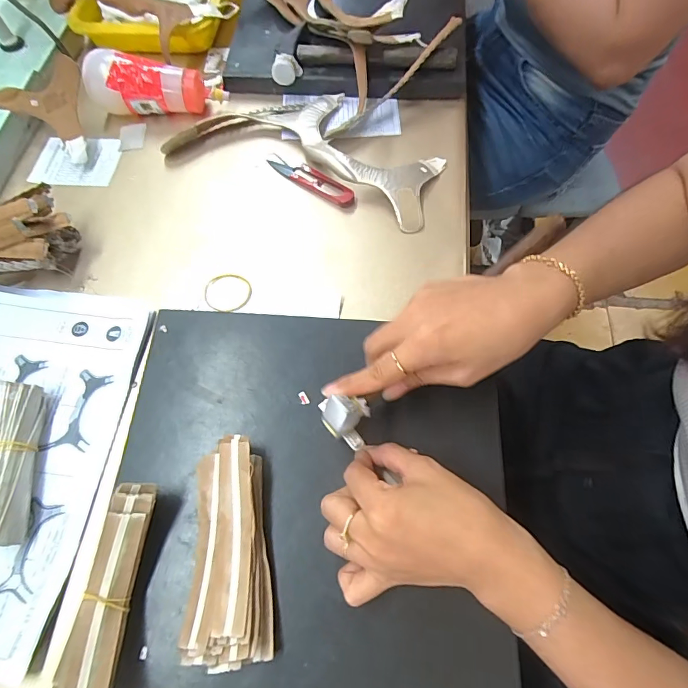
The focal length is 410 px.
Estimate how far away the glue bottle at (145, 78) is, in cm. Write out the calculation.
Edges: (81, 65), (227, 97)
Real size ~ 17.9 cm
Size in the image = sqrt((227 - 81)**2 + (97 - 65)**2) = 149 px
Distance = focal length * real size / size in the image = 410 * 17.9 / 149 = 49.3 cm
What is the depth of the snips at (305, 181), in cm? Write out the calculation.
Edges: (268, 157), (354, 203)
Real size ~ 11.0 cm
Size in the image = sqrt((354 - 268)**2 + (203 - 157)**2) = 98 px
Distance = focal length * real size / size in the image = 410 * 11.0 / 98 = 46.0 cm
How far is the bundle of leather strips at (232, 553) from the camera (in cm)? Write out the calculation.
Edges: (226, 436), (226, 672)
Real size ~ 16.7 cm
Size in the image = 672 - 436 = 236 px
Distance = focal length * real size / size in the image = 410 * 16.7 / 236 = 29.0 cm
